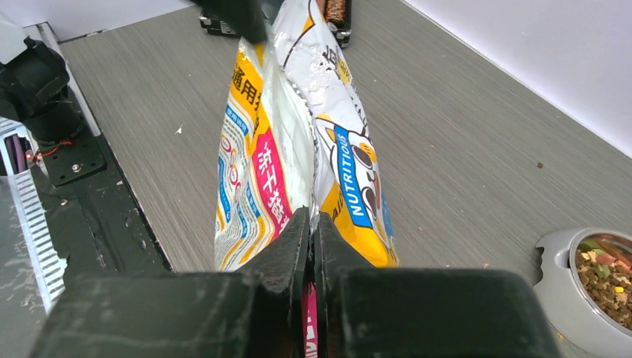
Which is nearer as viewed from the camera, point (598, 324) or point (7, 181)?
point (598, 324)

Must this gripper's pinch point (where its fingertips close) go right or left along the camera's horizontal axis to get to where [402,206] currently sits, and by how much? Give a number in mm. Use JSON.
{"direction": "right", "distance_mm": 126}

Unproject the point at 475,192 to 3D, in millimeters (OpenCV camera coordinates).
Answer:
(242, 19, 491)

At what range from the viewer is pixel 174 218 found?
43.4cm

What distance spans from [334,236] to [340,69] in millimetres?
209

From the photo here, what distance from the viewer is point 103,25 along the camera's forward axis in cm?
68.2

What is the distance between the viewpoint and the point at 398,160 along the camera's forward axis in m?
0.513

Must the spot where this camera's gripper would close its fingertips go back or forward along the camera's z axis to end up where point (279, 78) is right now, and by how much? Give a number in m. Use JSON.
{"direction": "forward", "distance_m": 0.054}

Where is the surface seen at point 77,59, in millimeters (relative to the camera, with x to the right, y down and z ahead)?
(-445, -223, 589)

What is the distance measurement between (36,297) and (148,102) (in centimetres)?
32.2

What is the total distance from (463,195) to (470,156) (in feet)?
0.264

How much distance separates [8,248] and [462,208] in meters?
0.602

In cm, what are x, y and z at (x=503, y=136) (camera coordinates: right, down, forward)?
(32.4, -7.7, 55.8)

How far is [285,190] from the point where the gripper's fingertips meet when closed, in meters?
0.036

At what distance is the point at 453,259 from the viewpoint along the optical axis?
0.431m

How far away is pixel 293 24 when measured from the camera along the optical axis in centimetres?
25.2

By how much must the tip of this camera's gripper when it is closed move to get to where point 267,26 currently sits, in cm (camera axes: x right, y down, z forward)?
(-2.8, -11.3, 5.2)

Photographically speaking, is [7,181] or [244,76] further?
[7,181]

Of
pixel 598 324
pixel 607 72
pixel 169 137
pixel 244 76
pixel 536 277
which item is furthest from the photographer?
pixel 607 72

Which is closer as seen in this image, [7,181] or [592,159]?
[7,181]

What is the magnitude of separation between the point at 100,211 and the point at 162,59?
32.1 cm

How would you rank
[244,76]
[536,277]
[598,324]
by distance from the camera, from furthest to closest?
1. [536,277]
2. [598,324]
3. [244,76]

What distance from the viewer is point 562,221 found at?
1.556 ft

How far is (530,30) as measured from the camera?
1.994 ft

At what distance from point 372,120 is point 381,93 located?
0.071 m

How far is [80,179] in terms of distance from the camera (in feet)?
1.484

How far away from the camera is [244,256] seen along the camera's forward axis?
20.0 centimetres
